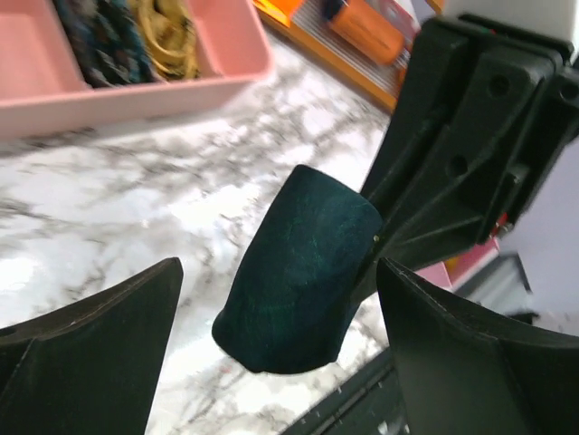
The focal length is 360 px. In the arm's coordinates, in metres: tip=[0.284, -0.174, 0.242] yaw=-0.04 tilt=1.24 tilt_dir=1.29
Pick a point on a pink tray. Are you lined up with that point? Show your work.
Pink tray: pixel (47, 99)
Going straight down, the gripper lands at: (276, 266)
Offset right in the image ≈ -0.100 m
Offset up in the image ≈ 0.122 m
Image right, in the arm's axes = (cos(yaw), sin(yaw)) = (cos(-0.04), sin(-0.04)) = (0.999, -0.040)
Image up, in the arm's axes = (-sin(yaw), cos(yaw)) = (0.040, 0.999)
Move = offset right × image right + offset up × image up = -0.100 × (0.999, -0.040) + 0.122 × (0.040, 0.999) = (-0.095, 0.126) m
New position = tip + move = (0.284, -0.174) + (-0.095, 0.126) = (0.189, -0.048) m
Length of the move = √((-0.095)² + 0.126²) = 0.158 m
Lined up (within 0.02 m)? 0.158 ≥ 0.02, so no
